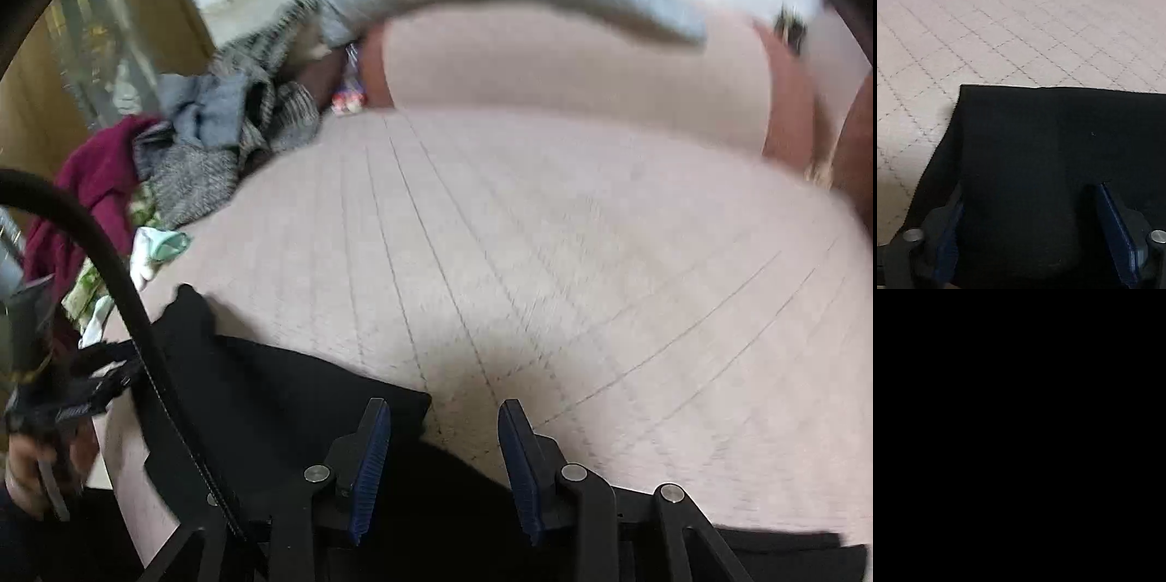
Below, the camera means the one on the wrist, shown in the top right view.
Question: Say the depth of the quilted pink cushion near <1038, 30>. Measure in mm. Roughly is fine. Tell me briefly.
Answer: 255 millimetres or so.

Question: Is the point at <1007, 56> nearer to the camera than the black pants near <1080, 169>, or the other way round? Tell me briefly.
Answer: The black pants near <1080, 169> are in front.

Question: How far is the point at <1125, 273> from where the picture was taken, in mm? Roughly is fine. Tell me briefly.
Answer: About 70 millimetres from the camera.

